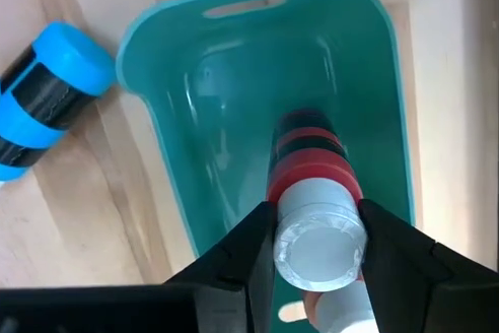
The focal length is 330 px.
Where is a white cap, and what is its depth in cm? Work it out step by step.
Pixel: (321, 236)
Edges: (315, 290), (326, 179)
Size in the image = √((326 - 315)² + (290 - 179)²) = 112 px
Actual size ≈ 3.2 cm
Depth = focal length · actual size / size in the image = 330 · 3.2 / 112 = 9.4 cm
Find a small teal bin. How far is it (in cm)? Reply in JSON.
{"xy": [224, 67], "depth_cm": 17.5}
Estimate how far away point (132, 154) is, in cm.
18.3
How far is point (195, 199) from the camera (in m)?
0.169
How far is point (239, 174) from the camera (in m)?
0.192
